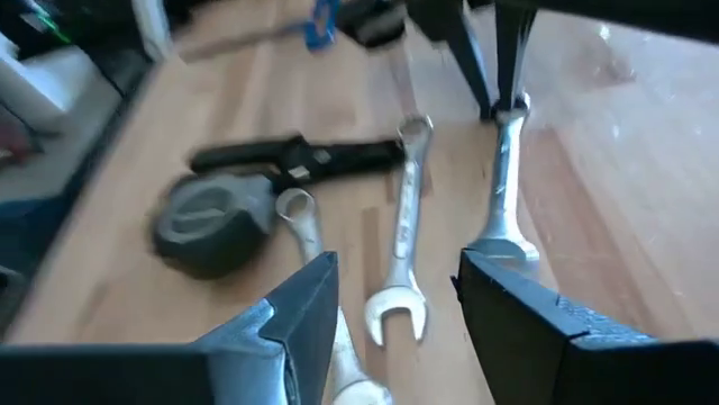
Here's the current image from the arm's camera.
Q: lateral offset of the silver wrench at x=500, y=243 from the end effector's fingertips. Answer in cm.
It's 5.3 cm right.
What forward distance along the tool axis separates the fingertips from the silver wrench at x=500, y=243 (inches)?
2.4 in ahead.
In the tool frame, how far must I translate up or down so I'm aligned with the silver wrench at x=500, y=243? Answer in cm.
Move 2.3 cm down.
